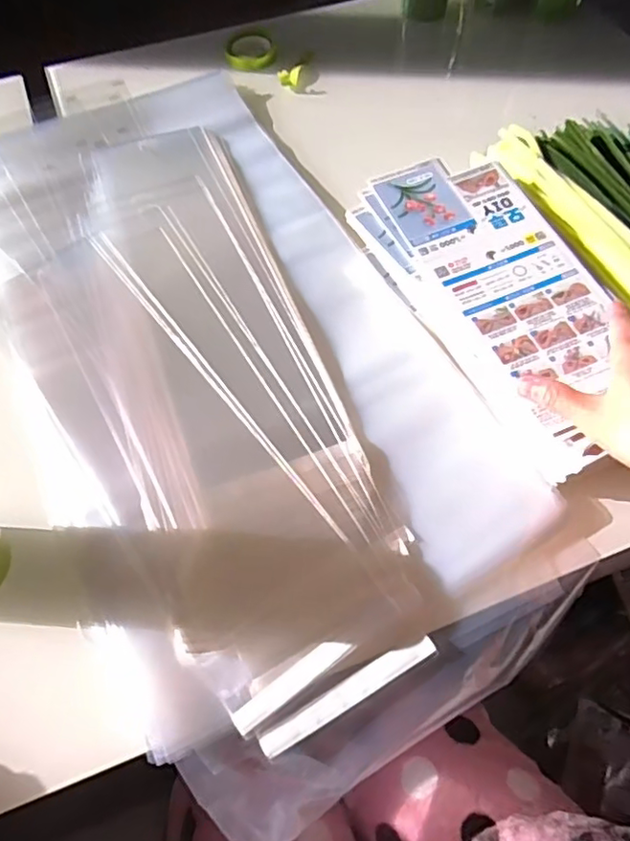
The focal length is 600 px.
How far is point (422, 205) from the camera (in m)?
0.502
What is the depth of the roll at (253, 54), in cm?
71.9
